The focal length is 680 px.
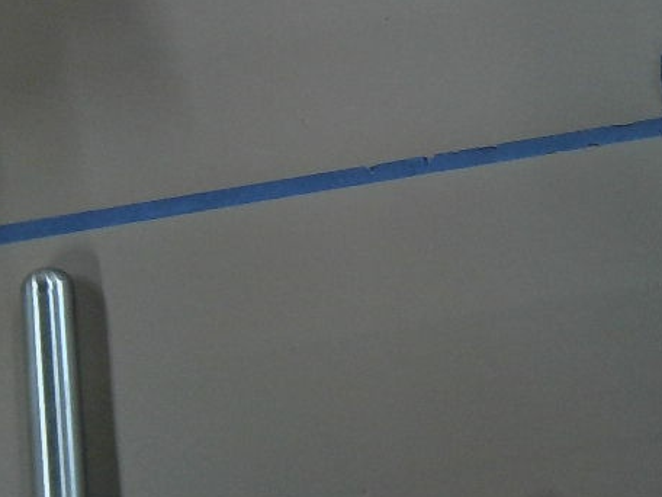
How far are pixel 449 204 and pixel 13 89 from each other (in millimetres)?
235

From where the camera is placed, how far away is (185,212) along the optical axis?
35.0cm

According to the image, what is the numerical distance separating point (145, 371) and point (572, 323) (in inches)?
8.64

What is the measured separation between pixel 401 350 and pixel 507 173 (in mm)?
108

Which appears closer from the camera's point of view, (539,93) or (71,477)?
(71,477)

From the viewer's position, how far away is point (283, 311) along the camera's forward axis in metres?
0.35

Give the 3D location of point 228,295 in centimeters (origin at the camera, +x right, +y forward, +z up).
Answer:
(-5.2, 34.8, -2.4)

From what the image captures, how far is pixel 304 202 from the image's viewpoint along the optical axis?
351mm

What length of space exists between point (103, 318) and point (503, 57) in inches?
9.79

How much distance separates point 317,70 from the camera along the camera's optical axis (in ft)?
1.17

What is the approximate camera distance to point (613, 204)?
1.155ft

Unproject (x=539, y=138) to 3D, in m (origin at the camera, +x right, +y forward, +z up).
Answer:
(0.110, 0.353, 0.058)

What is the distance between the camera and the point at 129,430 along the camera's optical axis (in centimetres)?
34.3

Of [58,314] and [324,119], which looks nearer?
[58,314]

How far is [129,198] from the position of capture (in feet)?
1.15

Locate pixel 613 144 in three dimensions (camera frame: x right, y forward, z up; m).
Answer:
(0.150, 0.354, 0.055)

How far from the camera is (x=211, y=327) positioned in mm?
347

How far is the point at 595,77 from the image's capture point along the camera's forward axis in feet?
1.17

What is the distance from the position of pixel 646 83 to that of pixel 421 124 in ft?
0.41

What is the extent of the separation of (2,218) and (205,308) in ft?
0.37
